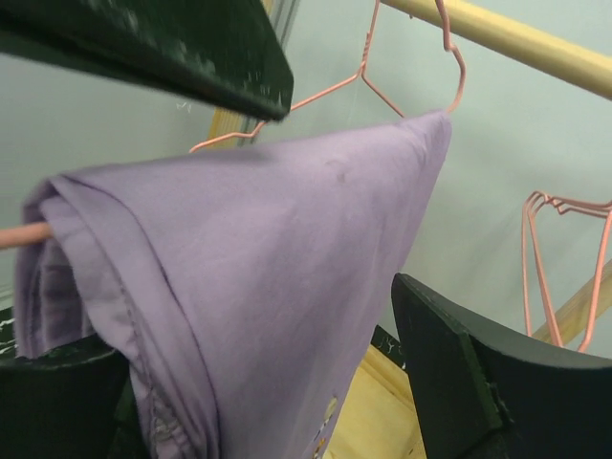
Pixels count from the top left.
<question>The point located at (287, 249) from pixel (146, 217), distance, in millimeters?</question>
<answer>43 mm</answer>
<question>distance from camera to pixel (426, 330), in millimeters?</question>
<answer>106 mm</answer>
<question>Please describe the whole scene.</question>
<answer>A light purple piece of fabric hangs over a pinkish wire hanger close to the camera, with dark gripper parts around the edges. Behind it are more wire hangers and a pale wooden rack, in front of a plain light grey-green wall.</answer>
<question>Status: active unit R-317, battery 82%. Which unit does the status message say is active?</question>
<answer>Unit R-317.</answer>
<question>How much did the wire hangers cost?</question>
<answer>I can't tell what the hangers cost from a photo.</answer>
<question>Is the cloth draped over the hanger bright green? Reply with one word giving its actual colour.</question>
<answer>Purple.</answer>
